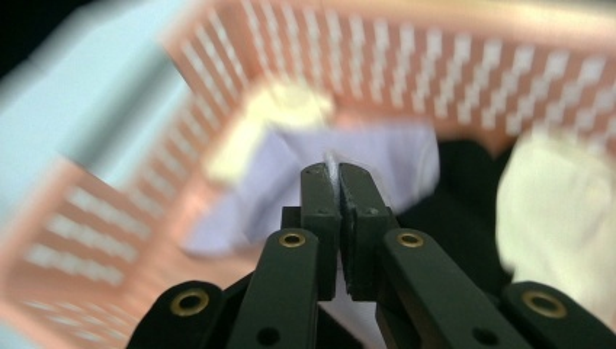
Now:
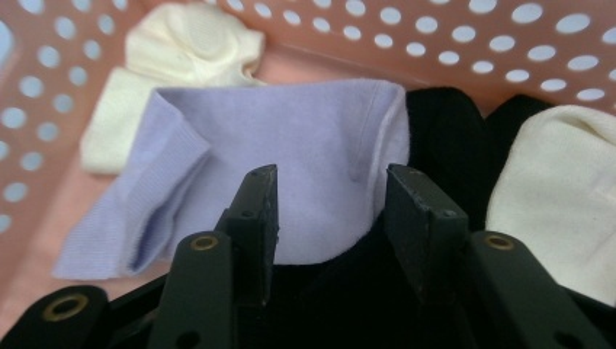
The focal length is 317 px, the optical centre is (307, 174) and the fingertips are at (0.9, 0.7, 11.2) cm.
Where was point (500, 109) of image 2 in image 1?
[504, 154]
